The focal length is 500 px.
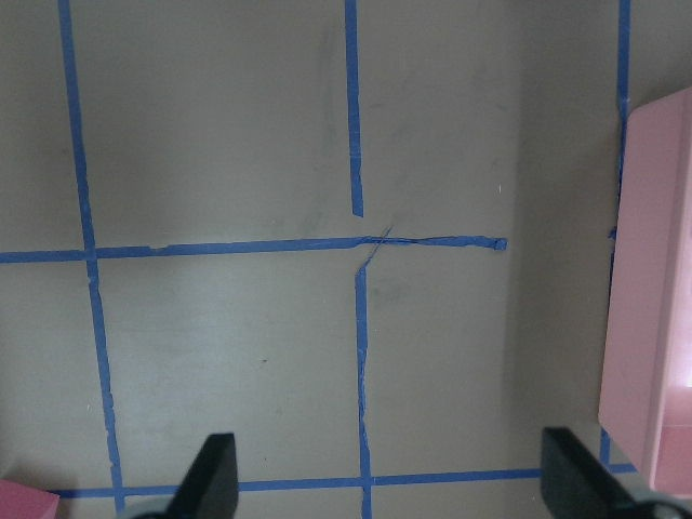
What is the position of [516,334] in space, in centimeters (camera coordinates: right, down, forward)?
(15.9, 6.9, 47.3)

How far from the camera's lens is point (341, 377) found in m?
0.48

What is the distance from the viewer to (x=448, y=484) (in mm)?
497

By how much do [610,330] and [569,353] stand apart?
0.04 meters

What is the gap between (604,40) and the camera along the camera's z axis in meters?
0.43

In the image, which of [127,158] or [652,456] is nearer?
[652,456]

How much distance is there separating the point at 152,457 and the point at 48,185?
273mm

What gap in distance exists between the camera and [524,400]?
48.4cm

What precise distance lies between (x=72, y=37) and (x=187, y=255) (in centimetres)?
20.7

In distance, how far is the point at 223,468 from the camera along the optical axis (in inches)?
5.17

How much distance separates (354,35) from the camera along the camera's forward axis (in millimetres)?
428

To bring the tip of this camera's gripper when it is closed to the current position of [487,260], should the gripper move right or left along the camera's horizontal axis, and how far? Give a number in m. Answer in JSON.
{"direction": "right", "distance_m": 0.116}

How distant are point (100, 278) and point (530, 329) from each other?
40.1 centimetres

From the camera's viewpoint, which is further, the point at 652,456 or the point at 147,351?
the point at 147,351

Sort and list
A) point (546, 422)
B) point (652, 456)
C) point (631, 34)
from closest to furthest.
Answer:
point (652, 456) < point (631, 34) < point (546, 422)

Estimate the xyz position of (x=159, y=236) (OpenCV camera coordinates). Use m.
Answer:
(-0.169, -0.023, 0.452)

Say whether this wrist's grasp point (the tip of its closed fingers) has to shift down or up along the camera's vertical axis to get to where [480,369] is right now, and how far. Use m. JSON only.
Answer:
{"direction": "down", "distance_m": 0.045}

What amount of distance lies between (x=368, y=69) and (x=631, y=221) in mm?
262

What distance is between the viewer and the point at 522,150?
1.464 ft

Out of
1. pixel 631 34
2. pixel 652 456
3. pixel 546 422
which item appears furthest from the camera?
pixel 546 422

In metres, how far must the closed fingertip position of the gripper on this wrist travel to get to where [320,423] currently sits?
0.34

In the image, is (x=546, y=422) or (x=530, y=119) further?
(x=546, y=422)

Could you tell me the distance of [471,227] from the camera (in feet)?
1.50

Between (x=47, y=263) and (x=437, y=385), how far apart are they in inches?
14.89

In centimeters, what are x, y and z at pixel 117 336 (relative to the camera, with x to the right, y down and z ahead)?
(-21.4, 7.0, 46.7)

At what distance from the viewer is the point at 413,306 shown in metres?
0.47

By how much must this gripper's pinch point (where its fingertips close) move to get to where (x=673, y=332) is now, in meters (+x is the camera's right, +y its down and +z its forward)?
(0.229, -0.005, 0.210)
